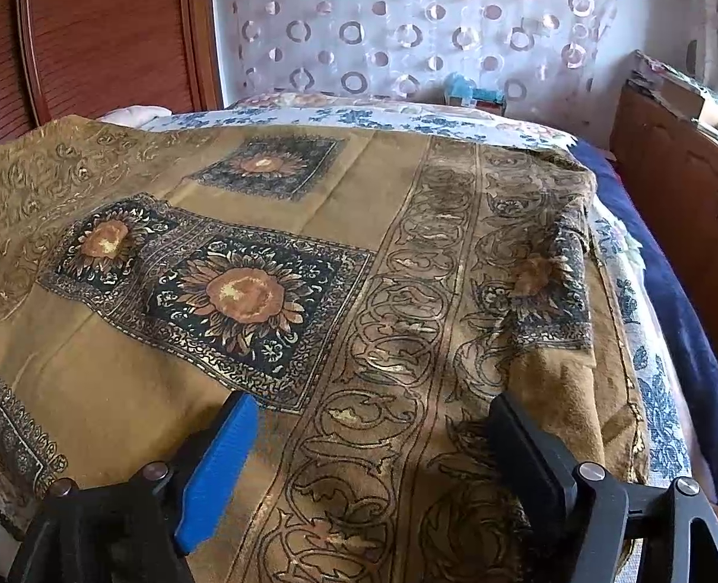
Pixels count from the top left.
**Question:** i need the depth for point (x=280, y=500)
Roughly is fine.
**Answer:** 98 millimetres

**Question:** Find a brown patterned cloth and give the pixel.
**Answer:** (x=317, y=265)

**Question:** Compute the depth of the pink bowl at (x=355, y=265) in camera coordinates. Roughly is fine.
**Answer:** There isn't a pink bowl in this view.

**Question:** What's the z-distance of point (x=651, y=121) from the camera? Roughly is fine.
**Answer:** 1194 millimetres

